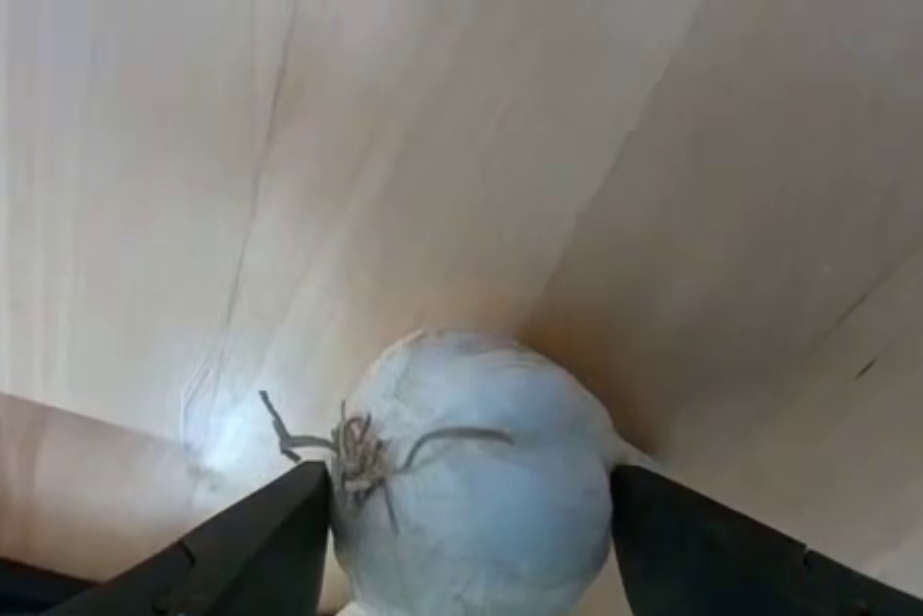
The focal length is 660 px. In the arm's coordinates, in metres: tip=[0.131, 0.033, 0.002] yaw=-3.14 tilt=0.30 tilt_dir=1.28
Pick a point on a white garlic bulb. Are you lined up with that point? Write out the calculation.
White garlic bulb: pixel (472, 495)
Going straight down, the gripper lands at: (479, 486)
Error right in the image ≈ -0.001 m
Error up in the image ≈ 0.013 m
Image right, in the arm's axes = (cos(yaw), sin(yaw)) = (cos(-3.14), sin(-3.14)) = (-1.000, -0.002)
Image up, in the arm's axes = (-sin(yaw), cos(yaw)) = (0.002, -1.000)
Move = error right × image right + error up × image up = -0.001 × (-1.000, -0.002) + 0.013 × (0.002, -1.000) = (0.001, -0.013) m
Goal = tip + move = (0.131, 0.033) + (0.001, -0.013) = (0.132, 0.020) m
Length of the move = √(0.001² + (-0.013)²) = 0.013 m
Lined up (within 0.02 m)? 0.013 < 0.02, so yes
